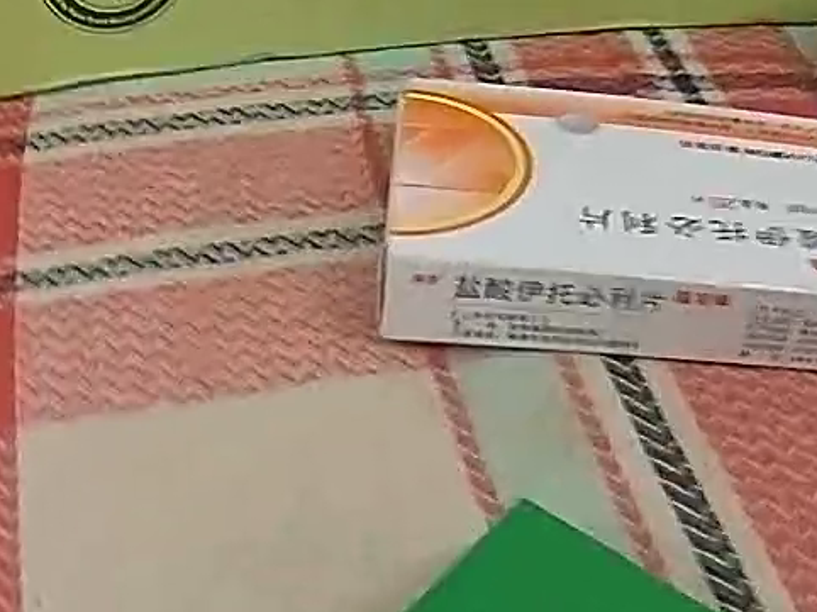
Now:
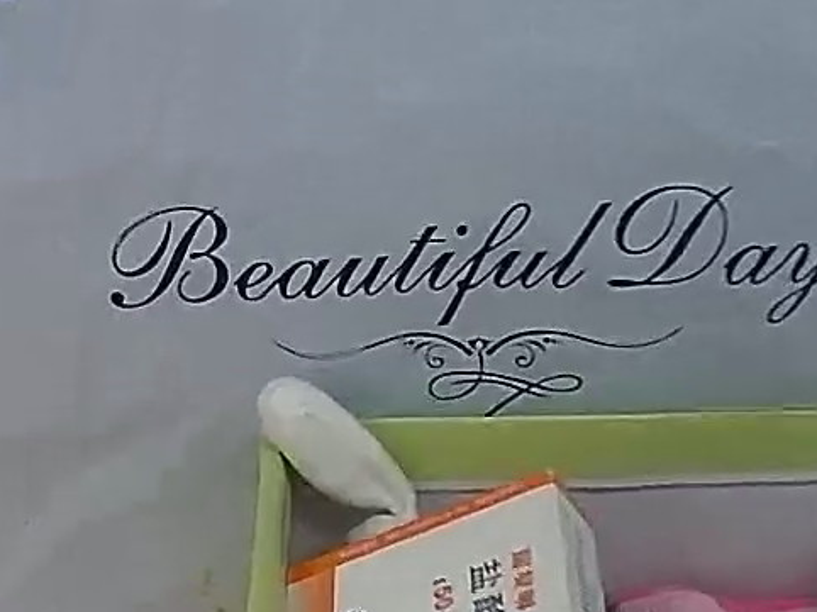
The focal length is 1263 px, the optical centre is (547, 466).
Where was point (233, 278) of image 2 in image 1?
out of view
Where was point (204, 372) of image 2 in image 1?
out of view
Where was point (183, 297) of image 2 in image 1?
out of view
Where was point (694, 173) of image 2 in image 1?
out of view
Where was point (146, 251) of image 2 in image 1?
out of view
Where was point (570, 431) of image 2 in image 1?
out of view
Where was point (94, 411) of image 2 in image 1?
out of view
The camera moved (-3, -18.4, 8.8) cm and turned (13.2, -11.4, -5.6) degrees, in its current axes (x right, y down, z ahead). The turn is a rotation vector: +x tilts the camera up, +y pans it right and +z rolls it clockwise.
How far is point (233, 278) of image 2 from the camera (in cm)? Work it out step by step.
In image 1: out of view, so can't triangulate
Estimated depth ≈ 28.8 cm
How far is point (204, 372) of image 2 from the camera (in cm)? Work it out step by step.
In image 1: out of view, so can't triangulate
Estimated depth ≈ 30.2 cm
